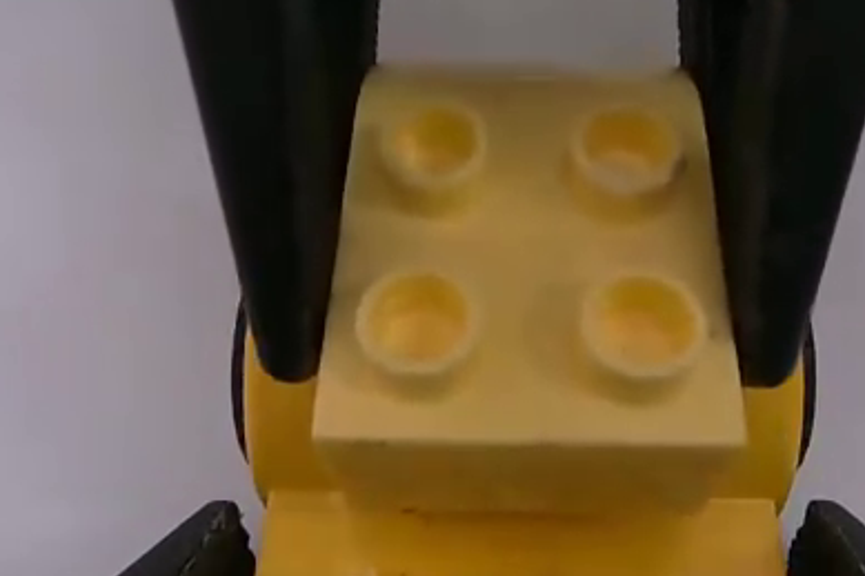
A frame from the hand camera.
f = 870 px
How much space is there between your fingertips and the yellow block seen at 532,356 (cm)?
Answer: ~3.6cm.
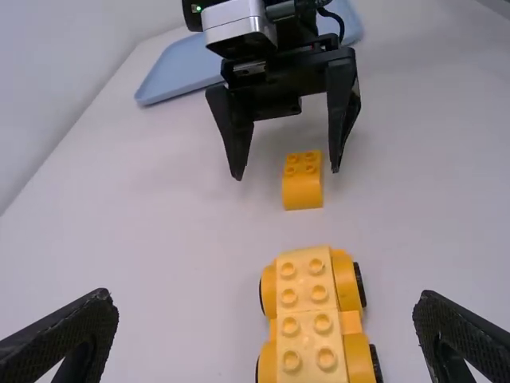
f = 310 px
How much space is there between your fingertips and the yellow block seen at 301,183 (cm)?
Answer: ~16.2cm.
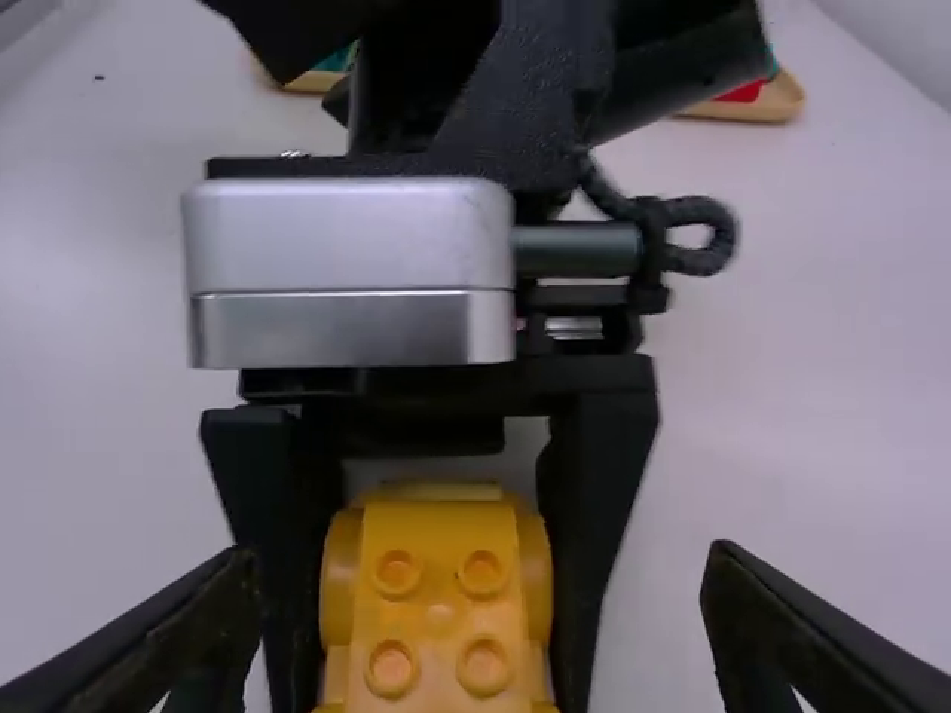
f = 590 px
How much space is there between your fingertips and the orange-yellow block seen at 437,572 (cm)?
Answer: ~1.5cm.
